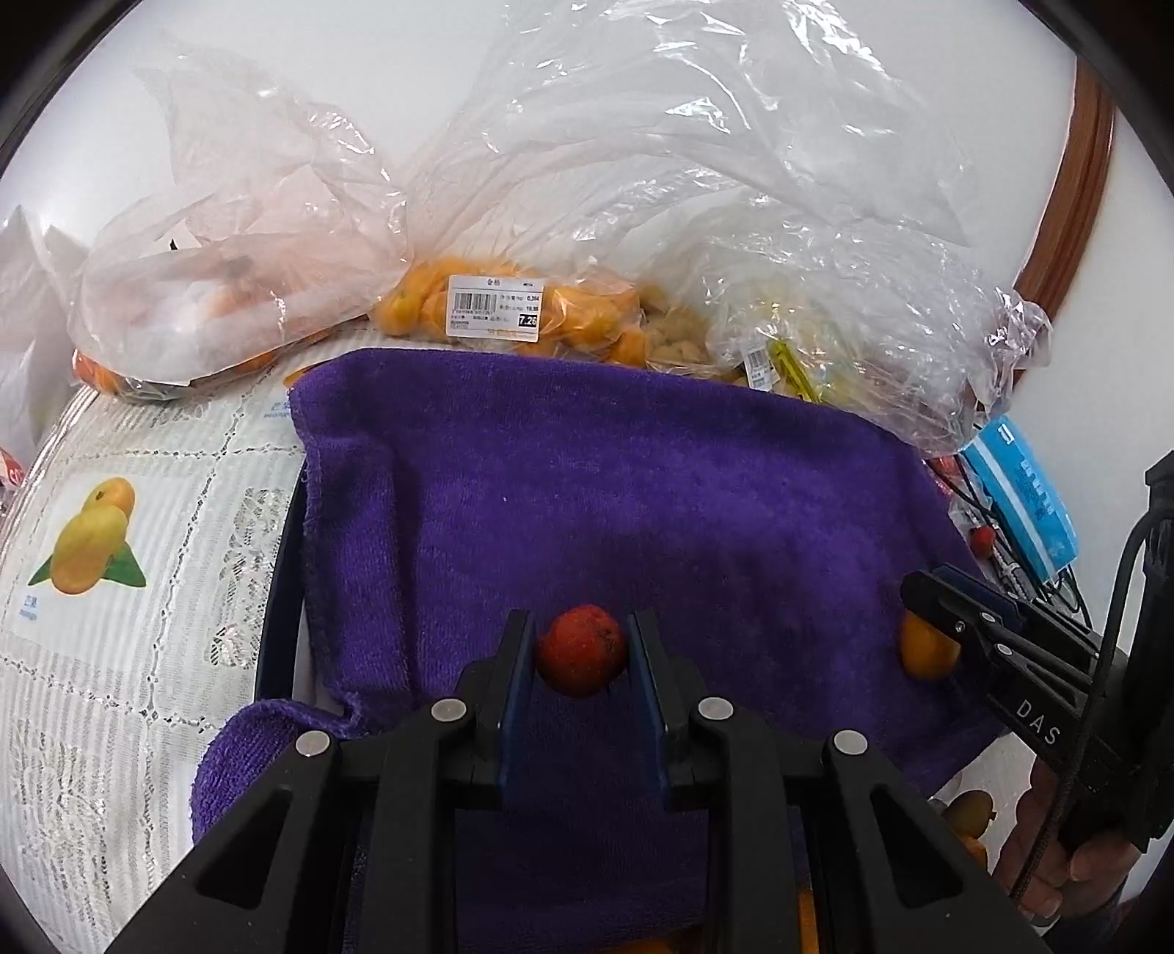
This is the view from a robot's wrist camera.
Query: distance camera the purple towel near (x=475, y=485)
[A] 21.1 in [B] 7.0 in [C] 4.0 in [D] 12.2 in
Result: [B]
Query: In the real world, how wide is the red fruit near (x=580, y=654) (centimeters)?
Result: 2.4 cm
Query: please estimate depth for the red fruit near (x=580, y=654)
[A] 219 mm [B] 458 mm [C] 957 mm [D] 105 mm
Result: [D]
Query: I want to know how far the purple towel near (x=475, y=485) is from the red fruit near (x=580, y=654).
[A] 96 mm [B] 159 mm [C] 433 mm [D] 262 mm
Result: [A]
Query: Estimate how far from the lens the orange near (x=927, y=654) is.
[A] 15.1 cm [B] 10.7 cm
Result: [A]
